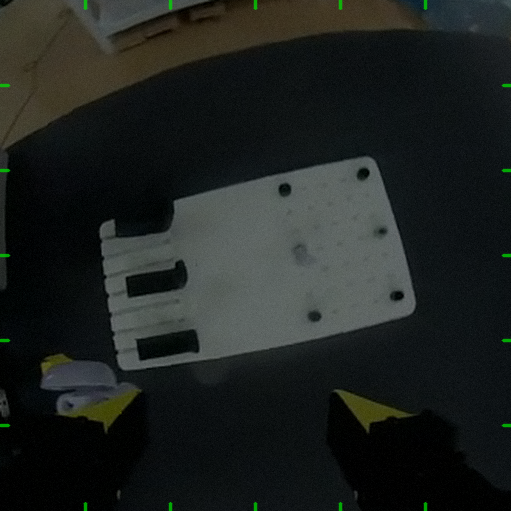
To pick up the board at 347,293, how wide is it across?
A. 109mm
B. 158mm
B

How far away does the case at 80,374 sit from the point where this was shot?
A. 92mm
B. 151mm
B

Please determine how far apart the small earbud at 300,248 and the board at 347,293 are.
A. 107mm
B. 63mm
B

